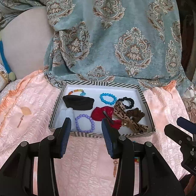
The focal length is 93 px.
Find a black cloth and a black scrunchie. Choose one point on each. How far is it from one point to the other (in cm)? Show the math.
Black cloth: at (78, 102), depth ~ 30.9 cm
Black scrunchie: at (126, 102), depth ~ 34.5 cm
Offset across the image ~ 18.5 cm
Depth offset = 34.5 - 30.9 = 3.6 cm
Straight-line distance = sqrt(offset across the image**2 + depth offset**2) = sqrt(18.5**2 + 3.6**2) = 18.8 cm
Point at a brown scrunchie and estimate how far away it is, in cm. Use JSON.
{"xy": [135, 114], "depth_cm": 28.1}
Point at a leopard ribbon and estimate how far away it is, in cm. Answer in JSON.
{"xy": [124, 116], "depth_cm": 27.8}
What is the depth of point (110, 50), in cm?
39.6
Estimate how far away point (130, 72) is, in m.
0.418
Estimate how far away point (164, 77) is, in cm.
40.4
